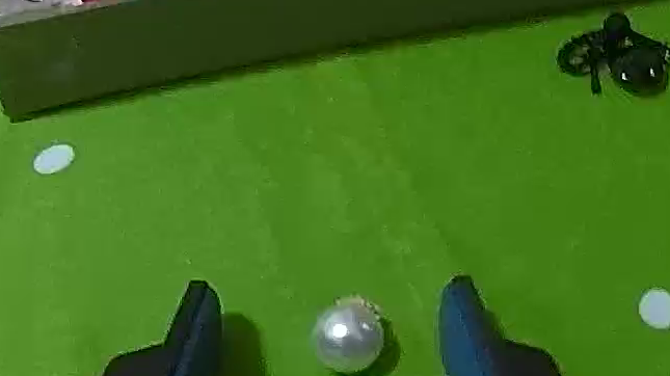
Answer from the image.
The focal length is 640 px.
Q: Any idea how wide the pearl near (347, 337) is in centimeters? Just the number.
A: 1.4
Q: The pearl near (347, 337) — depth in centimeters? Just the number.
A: 11.6
